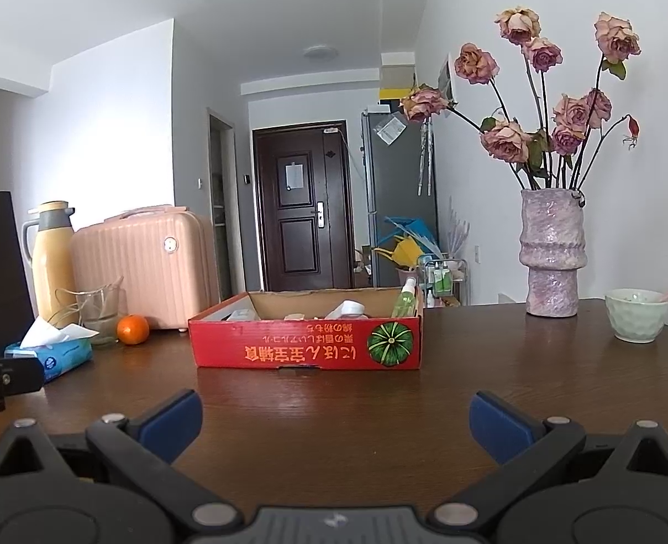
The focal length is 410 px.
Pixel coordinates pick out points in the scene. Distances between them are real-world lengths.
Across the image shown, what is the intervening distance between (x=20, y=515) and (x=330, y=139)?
5.149 metres

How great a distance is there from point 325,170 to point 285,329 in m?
4.626

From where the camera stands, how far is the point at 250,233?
4758mm

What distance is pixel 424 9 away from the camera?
270.3 centimetres

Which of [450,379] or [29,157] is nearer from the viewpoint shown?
[450,379]

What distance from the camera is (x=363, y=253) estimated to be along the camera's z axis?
4.578m

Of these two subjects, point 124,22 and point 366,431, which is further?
point 124,22

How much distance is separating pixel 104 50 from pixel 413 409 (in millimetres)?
3737

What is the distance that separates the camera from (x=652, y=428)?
0.216ft

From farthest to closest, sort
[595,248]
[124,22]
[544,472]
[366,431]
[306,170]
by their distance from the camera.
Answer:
[306,170] → [124,22] → [595,248] → [366,431] → [544,472]

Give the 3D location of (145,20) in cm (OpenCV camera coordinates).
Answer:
(-151.5, -204.8, 261.3)

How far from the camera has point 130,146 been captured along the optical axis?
2.844m

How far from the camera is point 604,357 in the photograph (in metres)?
0.470

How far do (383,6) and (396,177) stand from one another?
1.425 meters

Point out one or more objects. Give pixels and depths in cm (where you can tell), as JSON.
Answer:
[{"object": "brown wooden table", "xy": [336, 395], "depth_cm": 45.4}, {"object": "shallow red cardboard box", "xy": [306, 346], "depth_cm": 53.2}, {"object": "green spray bottle", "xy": [405, 299]}]

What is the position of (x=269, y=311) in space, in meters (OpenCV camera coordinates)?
(-0.123, 0.074, 0.775)

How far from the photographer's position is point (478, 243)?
2.046 metres

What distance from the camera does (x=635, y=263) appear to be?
68.6 cm
